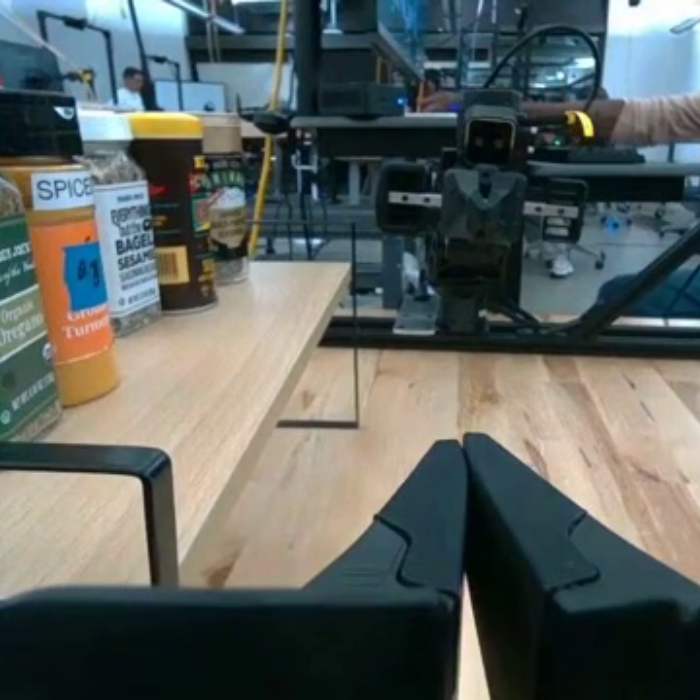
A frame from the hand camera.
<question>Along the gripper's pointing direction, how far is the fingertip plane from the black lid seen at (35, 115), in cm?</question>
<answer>12.3 cm or so.</answer>
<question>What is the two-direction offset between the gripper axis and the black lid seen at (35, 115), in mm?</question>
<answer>The gripper should go 134 mm to the left and 60 mm up.</answer>
